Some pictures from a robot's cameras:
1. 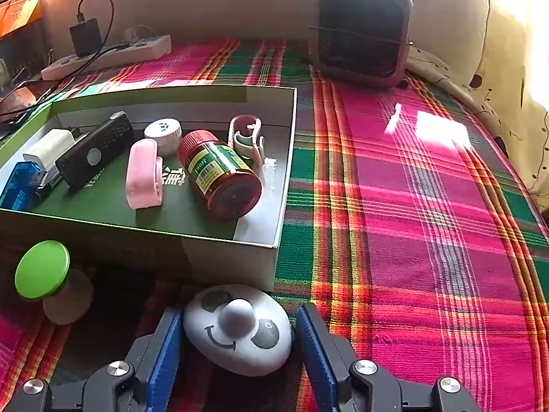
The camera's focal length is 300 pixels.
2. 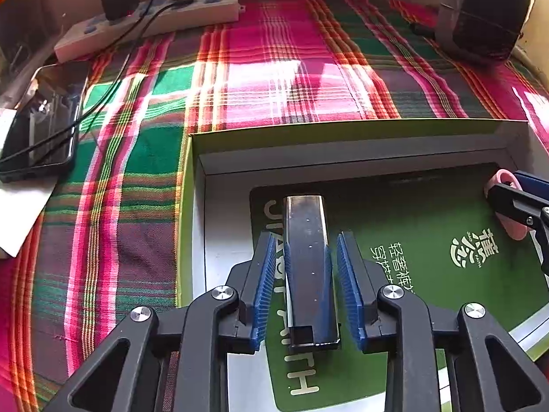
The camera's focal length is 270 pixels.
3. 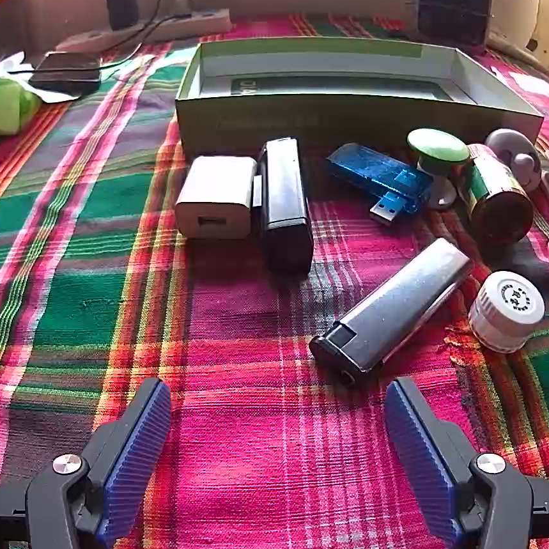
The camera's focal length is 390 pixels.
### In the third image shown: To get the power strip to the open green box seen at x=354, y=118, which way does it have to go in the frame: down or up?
down

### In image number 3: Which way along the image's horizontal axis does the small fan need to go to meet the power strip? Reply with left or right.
left

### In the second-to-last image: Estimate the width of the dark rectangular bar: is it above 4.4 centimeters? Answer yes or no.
no

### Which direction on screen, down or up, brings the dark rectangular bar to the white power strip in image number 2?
up

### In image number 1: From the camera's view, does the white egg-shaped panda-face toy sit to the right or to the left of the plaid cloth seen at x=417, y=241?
left

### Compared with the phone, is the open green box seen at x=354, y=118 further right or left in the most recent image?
right

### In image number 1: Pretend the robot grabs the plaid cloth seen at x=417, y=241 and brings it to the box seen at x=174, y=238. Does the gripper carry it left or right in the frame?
left

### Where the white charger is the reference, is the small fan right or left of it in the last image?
right

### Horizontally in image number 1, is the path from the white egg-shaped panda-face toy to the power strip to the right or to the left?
left

